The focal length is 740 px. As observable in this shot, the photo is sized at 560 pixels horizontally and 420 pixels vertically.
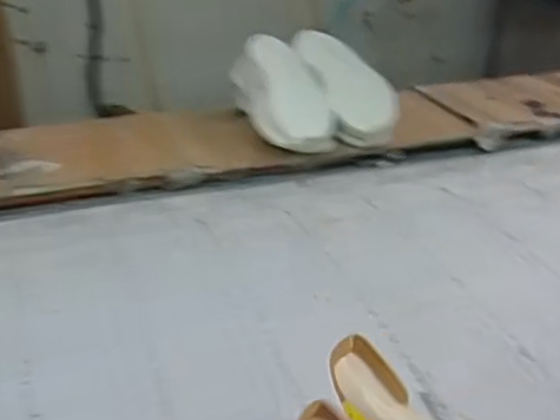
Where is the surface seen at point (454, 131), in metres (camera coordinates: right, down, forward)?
(0.304, -0.136, 1.291)

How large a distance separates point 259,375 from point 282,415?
6.7cm

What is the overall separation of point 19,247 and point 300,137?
1.550 feet

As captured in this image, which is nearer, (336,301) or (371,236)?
(336,301)

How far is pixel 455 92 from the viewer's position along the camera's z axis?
4.707 feet

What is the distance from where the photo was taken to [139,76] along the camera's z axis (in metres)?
2.445

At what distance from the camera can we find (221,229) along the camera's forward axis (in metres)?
1.028

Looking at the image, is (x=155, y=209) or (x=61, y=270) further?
(x=155, y=209)

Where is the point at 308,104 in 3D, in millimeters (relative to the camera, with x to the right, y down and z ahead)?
(48, -177, 1251)

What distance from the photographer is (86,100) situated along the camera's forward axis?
2.465 metres

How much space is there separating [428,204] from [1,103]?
1375mm

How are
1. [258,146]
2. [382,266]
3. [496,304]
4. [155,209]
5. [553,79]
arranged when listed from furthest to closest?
[553,79] > [258,146] > [155,209] > [382,266] > [496,304]

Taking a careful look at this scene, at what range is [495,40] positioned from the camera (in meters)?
2.721

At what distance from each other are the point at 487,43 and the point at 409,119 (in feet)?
5.307

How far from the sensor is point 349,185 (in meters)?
1.159

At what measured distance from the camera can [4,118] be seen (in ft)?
6.763

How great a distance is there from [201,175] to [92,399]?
0.501 m

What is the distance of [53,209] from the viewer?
41.26 inches

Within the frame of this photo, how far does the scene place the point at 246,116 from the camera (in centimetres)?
128.5

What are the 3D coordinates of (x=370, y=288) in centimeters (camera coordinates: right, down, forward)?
(11.2, 9.7, 90.2)

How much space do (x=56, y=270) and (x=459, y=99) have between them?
0.847 metres

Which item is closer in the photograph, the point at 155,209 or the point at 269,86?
the point at 155,209

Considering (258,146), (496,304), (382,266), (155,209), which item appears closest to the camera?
(496,304)
